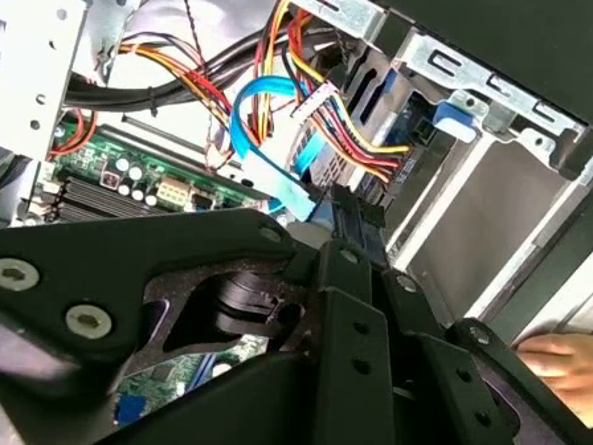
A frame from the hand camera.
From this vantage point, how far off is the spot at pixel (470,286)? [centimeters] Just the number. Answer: 28
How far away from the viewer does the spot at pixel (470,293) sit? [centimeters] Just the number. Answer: 28
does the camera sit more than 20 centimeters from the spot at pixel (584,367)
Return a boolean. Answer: true
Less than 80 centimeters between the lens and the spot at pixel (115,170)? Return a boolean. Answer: true
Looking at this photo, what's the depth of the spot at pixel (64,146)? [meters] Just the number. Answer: 0.32
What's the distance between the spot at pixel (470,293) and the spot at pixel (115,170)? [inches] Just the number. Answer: 10
